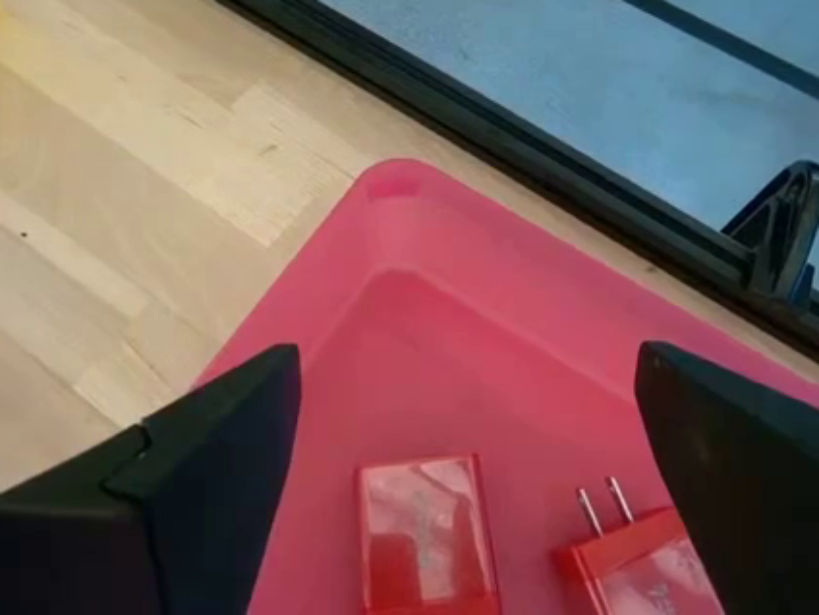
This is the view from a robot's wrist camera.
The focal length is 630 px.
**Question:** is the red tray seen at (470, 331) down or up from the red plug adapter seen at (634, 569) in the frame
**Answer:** up

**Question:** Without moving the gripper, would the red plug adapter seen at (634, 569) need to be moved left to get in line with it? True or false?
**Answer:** true

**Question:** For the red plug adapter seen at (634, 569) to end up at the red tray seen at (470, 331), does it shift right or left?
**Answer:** left

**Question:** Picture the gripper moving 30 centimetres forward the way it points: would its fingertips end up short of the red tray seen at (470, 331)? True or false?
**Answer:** false

